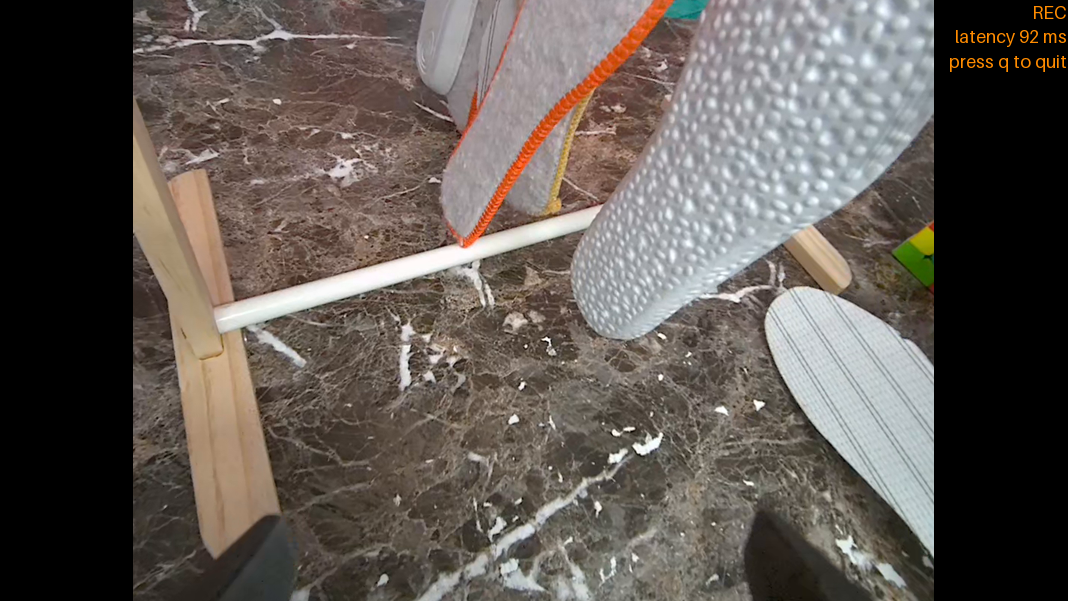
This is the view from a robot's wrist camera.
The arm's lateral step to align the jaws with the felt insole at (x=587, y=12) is 3.0 cm to the right.
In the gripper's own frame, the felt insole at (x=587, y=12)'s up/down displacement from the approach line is 7.7 cm up.
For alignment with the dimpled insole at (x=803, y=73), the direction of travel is right.
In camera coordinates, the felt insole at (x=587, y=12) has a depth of 20.7 cm.
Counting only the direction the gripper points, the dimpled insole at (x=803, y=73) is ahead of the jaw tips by 10.2 cm.
